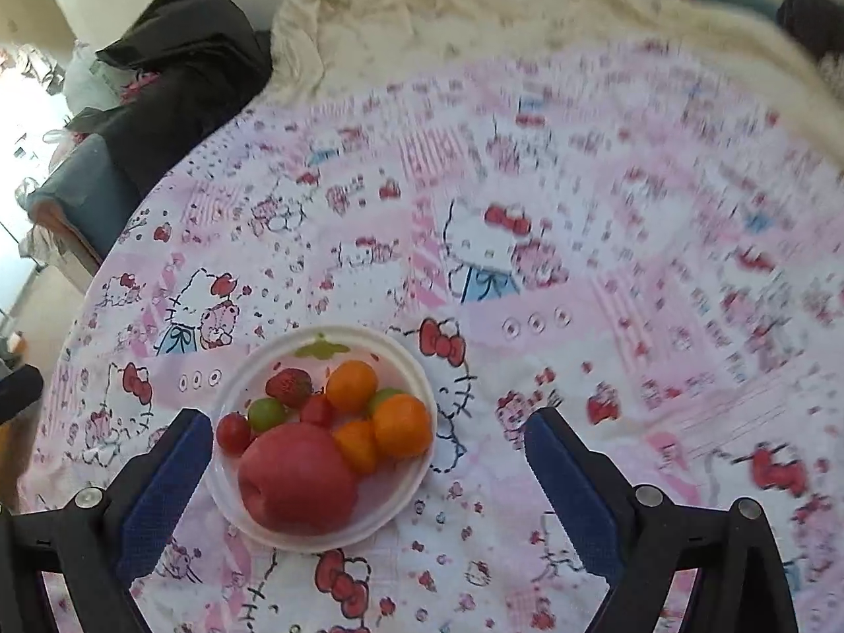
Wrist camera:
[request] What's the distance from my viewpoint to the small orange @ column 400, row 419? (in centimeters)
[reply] 26.5 cm.
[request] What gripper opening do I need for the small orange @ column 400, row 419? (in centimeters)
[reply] 3.9 cm.
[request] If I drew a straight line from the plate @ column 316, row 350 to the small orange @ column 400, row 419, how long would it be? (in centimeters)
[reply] 12.9 cm.
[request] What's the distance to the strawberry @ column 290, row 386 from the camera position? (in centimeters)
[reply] 33.1 cm.
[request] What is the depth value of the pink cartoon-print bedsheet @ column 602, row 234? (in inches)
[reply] 13.5 in.
